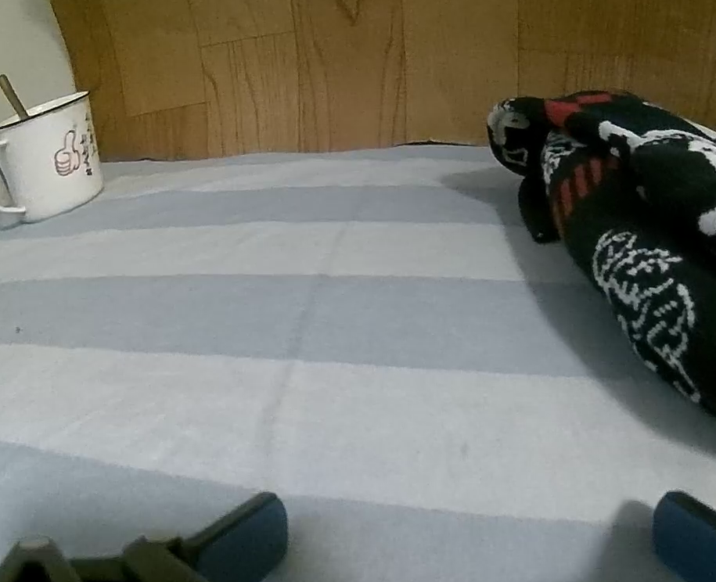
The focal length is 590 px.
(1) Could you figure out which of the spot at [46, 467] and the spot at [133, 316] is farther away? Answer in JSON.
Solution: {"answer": "spot at [133, 316]"}
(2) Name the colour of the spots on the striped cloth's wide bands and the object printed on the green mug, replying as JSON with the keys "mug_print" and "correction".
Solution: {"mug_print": "a thumbs-up hand and some writing", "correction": "The mug is white, not green, and the cloth's bands are plain rather than spotted."}
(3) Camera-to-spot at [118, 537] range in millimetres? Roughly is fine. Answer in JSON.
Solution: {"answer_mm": 151}
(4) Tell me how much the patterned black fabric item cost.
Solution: Can't tell from the photo.
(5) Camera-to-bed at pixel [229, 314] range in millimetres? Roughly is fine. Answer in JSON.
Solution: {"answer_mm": 244}
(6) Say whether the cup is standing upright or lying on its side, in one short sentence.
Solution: The cup is standing upright.
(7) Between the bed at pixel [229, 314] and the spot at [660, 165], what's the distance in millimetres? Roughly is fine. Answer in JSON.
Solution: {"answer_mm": 178}
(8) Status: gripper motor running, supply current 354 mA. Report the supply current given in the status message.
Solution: 354 mA
